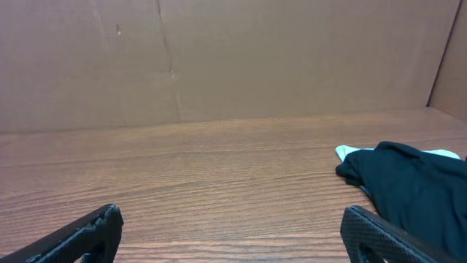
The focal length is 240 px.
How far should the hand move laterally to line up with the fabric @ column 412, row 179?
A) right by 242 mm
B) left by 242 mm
A)

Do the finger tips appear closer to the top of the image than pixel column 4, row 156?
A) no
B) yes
A)

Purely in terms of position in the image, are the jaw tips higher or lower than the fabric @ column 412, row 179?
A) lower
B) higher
A)

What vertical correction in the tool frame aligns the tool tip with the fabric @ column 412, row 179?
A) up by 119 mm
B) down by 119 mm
B)

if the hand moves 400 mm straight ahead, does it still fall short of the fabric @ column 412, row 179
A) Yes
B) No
B)

